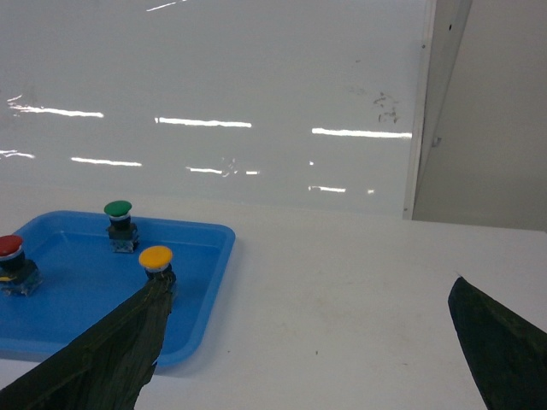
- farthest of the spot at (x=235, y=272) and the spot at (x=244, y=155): spot at (x=244, y=155)
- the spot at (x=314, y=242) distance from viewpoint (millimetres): 591
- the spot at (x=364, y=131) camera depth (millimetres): 676
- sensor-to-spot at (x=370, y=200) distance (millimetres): 691
